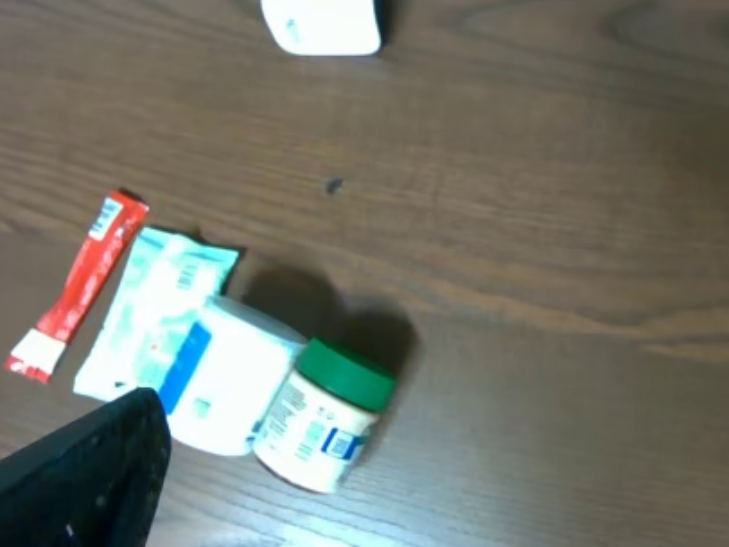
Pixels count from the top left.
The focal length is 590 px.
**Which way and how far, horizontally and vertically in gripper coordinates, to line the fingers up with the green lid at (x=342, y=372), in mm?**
72 mm left, 172 mm down

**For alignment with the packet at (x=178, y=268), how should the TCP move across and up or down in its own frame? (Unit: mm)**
210 mm left, 144 mm down

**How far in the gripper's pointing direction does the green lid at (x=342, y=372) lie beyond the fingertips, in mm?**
Around 230 mm

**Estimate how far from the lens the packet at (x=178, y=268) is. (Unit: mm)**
Around 443 mm

